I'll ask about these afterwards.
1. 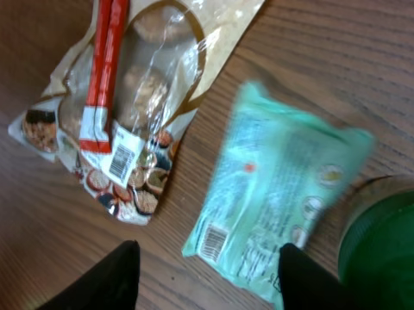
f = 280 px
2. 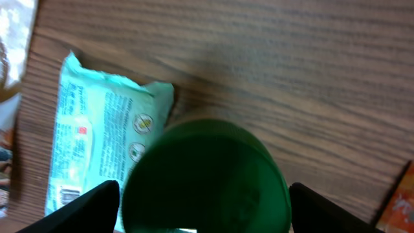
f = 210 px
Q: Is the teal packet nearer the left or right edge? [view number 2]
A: left
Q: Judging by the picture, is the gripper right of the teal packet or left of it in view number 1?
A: left
